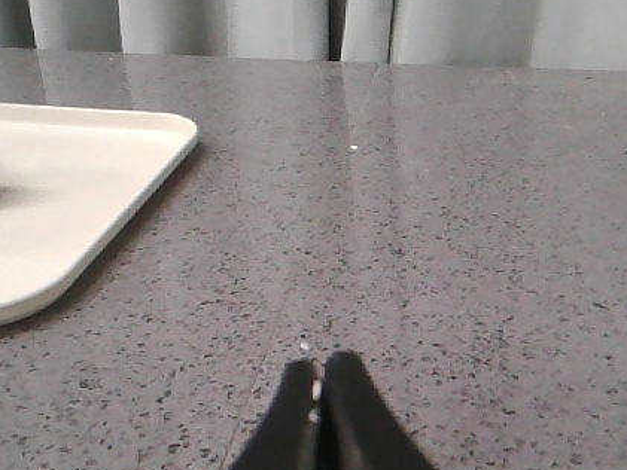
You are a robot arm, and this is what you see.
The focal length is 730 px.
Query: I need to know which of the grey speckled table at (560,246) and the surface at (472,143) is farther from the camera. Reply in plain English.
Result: Comparing how far the grey speckled table at (560,246) and the surface at (472,143) are from the camera, the farther is the surface at (472,143).
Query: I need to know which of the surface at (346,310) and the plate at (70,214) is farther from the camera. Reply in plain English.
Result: Comparing how far the surface at (346,310) and the plate at (70,214) are from the camera, the farther is the plate at (70,214).
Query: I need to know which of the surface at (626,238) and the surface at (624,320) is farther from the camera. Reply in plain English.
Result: Comparing how far the surface at (626,238) and the surface at (624,320) are from the camera, the farther is the surface at (626,238).
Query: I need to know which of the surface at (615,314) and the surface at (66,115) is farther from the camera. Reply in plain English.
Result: Comparing how far the surface at (615,314) and the surface at (66,115) are from the camera, the farther is the surface at (66,115).
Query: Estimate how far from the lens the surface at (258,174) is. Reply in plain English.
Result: The distance between the camera and the surface at (258,174) comes out to 0.408 m.
